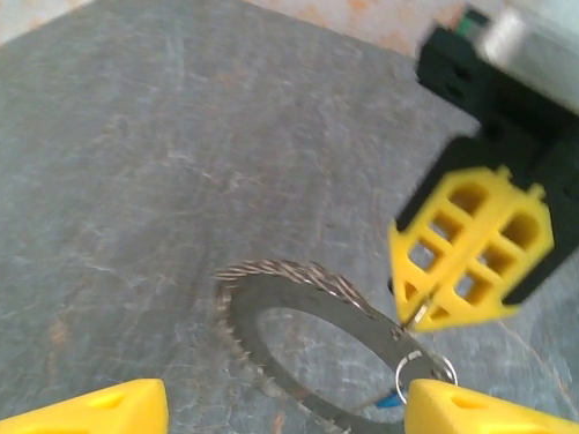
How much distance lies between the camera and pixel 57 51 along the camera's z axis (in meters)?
0.56

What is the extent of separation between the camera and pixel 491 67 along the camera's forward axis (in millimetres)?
141

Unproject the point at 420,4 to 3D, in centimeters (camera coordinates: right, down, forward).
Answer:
(18.6, -30.4, 65.9)

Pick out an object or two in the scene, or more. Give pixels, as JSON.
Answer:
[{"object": "keyring", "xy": [297, 294]}]

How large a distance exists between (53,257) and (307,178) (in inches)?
9.49

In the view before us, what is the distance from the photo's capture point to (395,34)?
2.300 ft

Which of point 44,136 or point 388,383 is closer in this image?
point 388,383

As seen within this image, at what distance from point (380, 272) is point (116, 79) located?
38.2 centimetres

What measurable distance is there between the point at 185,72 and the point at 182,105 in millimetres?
70

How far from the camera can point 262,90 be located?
55.2 cm

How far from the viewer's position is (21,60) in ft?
1.78

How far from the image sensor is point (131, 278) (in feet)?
1.17

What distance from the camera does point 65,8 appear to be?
63.9 centimetres

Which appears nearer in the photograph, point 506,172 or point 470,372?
point 506,172

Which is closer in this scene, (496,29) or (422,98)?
(496,29)

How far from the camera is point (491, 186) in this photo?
0.14m

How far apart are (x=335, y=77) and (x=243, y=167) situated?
8.44 inches

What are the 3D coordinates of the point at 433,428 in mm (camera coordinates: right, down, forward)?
(25, 37, 78)
